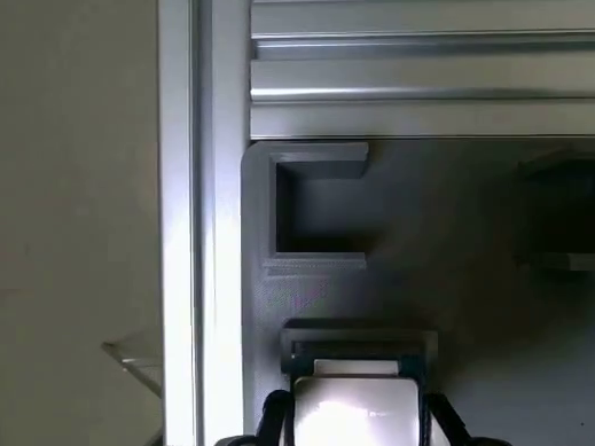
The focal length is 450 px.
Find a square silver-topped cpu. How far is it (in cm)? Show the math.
Location: (357, 424)
Edges: (295, 436), (419, 436)
Size in the image = 419 - 295 = 124 px
Physical size ≈ 4.0 cm
Depth = focal length · physical size / size in the image = 450 · 4.0 / 124 = 14.5 cm
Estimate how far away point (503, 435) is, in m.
0.17
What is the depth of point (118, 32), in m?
0.97
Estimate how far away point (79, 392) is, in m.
1.02
